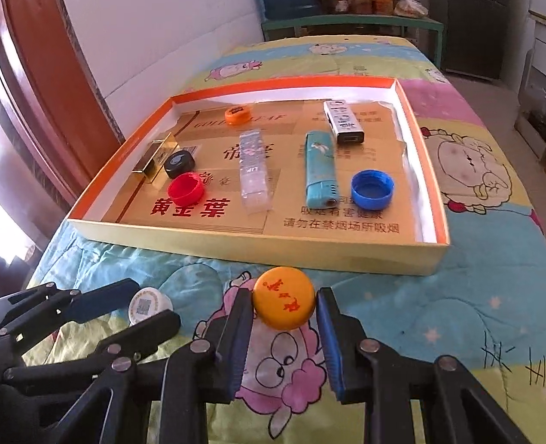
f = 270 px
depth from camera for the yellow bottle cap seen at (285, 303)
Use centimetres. 11.5 cm
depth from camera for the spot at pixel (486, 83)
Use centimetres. 141.7 cm
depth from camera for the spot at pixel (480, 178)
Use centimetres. 17.5 cm
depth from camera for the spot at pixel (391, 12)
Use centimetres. 81.6 cm
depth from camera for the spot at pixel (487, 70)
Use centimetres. 136.4 cm
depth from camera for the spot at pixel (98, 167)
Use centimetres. 32.6 cm
